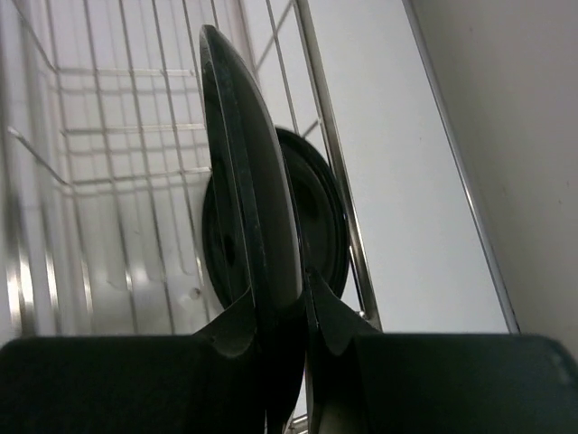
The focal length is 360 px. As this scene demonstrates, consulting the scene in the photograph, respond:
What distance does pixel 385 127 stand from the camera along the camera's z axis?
42.8 cm

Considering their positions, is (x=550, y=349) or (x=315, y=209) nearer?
(x=550, y=349)

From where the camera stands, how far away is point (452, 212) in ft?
1.45

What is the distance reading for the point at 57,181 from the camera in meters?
0.29

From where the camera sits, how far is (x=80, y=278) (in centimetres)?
27.4

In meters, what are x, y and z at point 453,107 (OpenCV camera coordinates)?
(0.223, -0.161, 0.498)

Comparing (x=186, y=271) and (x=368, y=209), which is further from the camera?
(x=368, y=209)

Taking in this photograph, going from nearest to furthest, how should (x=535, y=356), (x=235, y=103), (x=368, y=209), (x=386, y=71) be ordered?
(x=535, y=356)
(x=235, y=103)
(x=368, y=209)
(x=386, y=71)

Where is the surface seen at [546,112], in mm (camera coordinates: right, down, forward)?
(292, -127, 408)

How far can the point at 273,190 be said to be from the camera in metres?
0.09

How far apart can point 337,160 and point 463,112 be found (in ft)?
1.20

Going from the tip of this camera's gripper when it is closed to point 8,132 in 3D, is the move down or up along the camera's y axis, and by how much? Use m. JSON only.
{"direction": "up", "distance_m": 0.063}

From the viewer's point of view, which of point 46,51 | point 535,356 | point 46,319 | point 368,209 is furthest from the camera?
point 368,209

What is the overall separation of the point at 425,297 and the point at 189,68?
349 millimetres

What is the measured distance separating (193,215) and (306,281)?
0.699ft

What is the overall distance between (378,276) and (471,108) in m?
0.29

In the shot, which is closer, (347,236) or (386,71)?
(347,236)

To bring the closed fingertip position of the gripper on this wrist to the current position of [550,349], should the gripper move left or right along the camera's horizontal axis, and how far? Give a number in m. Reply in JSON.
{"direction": "right", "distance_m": 0.027}

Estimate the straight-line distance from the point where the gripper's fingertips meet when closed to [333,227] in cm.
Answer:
6.3

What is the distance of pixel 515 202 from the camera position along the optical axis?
467mm

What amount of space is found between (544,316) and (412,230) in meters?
0.23

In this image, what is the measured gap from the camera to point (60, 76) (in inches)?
11.79

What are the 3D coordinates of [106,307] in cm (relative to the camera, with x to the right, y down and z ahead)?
(-14.7, 6.7, 27.3)

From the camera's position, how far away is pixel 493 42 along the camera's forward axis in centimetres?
44.5

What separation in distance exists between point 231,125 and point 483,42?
1.618ft

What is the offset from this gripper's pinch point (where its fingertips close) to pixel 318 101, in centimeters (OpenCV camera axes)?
(1.8, -10.0, 8.4)

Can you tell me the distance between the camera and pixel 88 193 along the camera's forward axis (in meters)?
0.28
